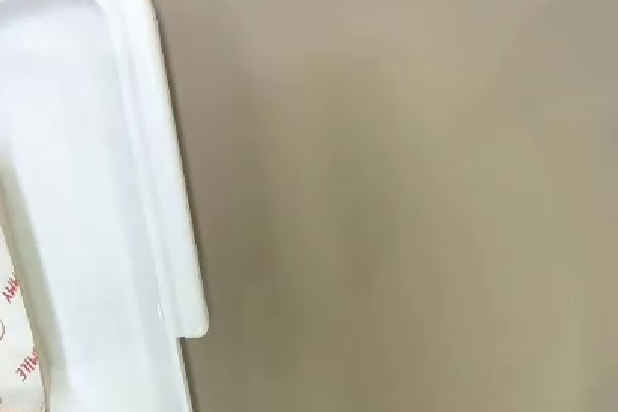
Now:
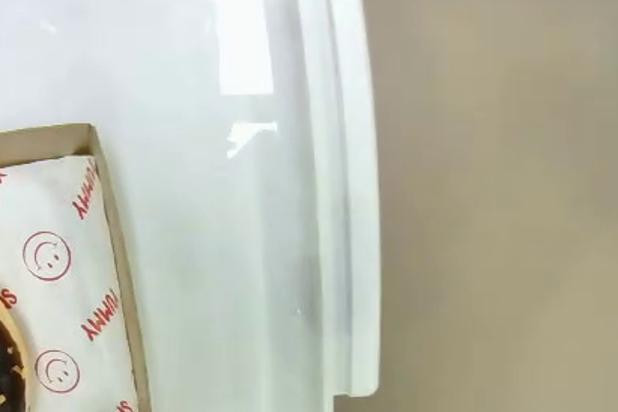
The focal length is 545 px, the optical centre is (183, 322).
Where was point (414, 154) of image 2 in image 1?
[235, 146]
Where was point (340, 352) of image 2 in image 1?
[172, 303]
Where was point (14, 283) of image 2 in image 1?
out of view
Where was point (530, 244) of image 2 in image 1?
[356, 211]
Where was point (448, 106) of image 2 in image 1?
[262, 104]
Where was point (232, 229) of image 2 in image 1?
[95, 216]
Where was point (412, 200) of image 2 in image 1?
[237, 183]
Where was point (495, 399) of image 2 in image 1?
[346, 348]
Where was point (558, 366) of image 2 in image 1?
[409, 319]
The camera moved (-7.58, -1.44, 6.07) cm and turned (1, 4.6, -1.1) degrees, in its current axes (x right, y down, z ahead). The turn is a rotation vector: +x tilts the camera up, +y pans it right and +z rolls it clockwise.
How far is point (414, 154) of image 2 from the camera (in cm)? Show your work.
In image 1: (235, 146)
Lens distortion: too large to triangulate
Depth by eye ≈ 17.4 cm
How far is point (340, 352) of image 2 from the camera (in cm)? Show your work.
In image 1: (172, 303)
Lens distortion: small
Without the rotation = (172, 303) rotated by (-1, -4.6, 1.1) degrees = (128, 312)
Parallax in x = 128 - 340 = -212 px
Pixels from centre = 128 - 183 = -55 px
Depth = (focal length · move right - pixels from centre · move ahead) / parallax = (545 · (-7.58) - (-55) · 6.07) / (-212) = (-4131.1 - (-333.85)) / (-212) = -3797.25 / (-212) = 17.9 cm
